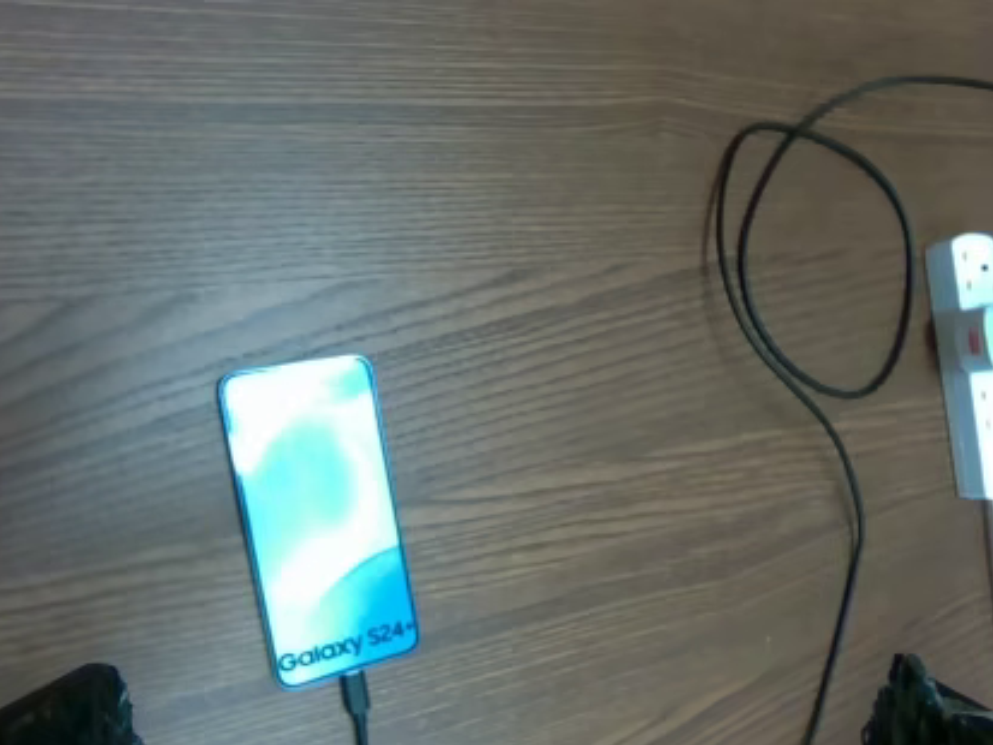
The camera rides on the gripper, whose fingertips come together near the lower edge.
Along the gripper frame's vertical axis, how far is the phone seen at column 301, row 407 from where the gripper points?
87 mm down
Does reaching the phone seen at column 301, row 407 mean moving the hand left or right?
Left
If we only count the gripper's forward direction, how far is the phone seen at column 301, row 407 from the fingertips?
285 mm
